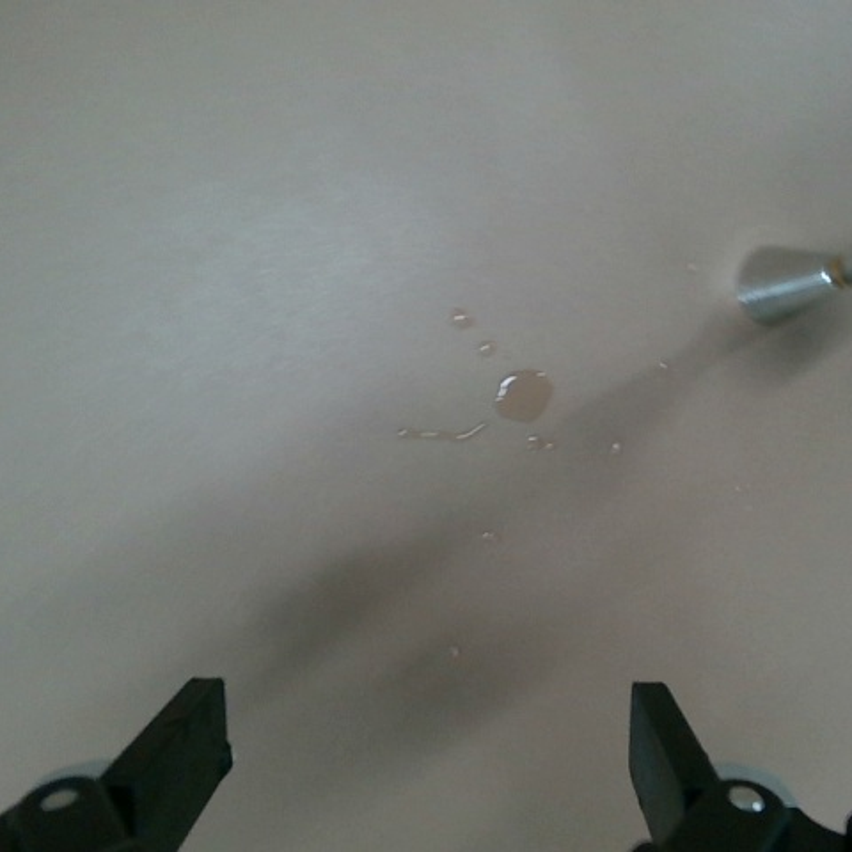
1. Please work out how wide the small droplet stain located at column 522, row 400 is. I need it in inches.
approx. 0.9 in
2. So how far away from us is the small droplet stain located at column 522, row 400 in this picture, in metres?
approx. 0.318 m
